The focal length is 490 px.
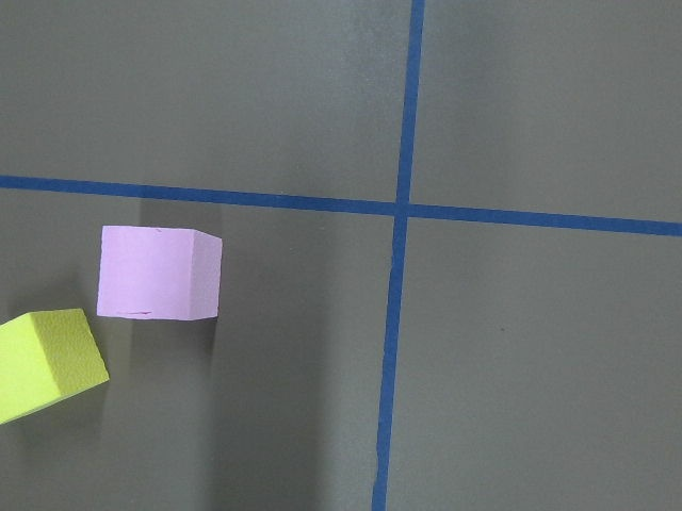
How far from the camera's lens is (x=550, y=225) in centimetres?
37.0

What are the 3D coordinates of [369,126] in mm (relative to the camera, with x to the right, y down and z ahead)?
(22, -99, 381)

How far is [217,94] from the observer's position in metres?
0.389

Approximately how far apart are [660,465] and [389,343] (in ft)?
0.707

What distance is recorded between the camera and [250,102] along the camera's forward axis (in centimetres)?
38.7

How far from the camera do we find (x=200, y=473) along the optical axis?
0.374 meters

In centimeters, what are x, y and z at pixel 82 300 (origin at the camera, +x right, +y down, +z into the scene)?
(-20.3, 3.7, 38.6)

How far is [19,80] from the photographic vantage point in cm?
39.8

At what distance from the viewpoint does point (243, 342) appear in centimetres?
37.7

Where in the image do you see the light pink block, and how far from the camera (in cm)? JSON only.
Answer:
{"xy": [158, 273], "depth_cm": 32.1}

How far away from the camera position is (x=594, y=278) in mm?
366

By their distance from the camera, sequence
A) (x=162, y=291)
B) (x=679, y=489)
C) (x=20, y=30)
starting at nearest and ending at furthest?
(x=162, y=291) → (x=679, y=489) → (x=20, y=30)

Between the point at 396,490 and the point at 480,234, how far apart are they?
201 millimetres

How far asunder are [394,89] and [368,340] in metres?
0.194

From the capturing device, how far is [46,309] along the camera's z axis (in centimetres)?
38.7

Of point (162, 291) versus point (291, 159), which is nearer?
point (162, 291)

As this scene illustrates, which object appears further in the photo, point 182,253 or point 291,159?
point 291,159

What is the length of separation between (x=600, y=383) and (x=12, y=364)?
0.411 m
